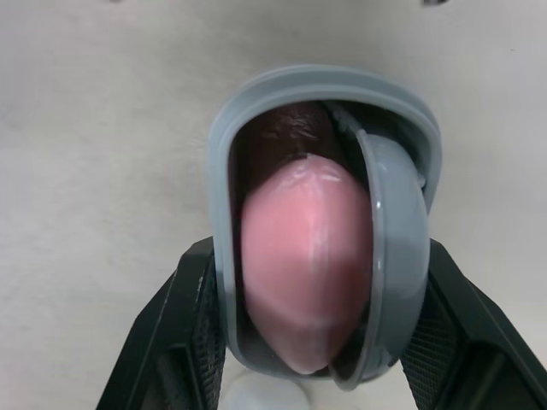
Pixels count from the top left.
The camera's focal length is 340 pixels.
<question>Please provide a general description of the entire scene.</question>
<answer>A grey, open container sits between two black gripper fingers above a pale surface. Inside it are a smooth, rounded pink object and a dark reddish-brown object. Part of a round, whitish object is visible beneath the container.</answer>
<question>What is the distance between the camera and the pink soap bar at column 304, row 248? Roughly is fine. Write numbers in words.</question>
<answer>Six centimetres</answer>
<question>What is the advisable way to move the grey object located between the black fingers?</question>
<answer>Grip it gently and keep it steady.</answer>
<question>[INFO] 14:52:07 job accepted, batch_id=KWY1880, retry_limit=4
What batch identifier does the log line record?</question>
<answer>The recorded batch identifier is KWY1880.</answer>
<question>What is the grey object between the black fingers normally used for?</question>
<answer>Holding small items.</answer>
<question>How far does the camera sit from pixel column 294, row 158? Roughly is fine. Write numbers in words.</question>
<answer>Six centimetres</answer>
